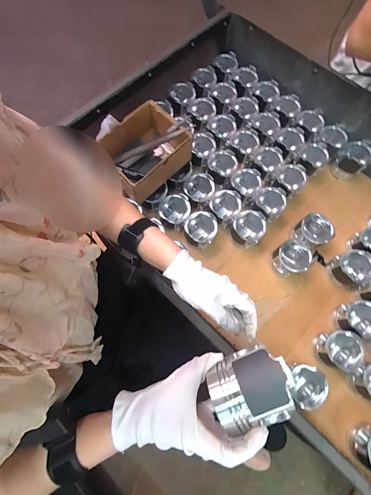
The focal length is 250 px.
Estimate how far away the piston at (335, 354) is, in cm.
59.9
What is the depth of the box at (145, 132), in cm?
64.4
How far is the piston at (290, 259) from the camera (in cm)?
66.5
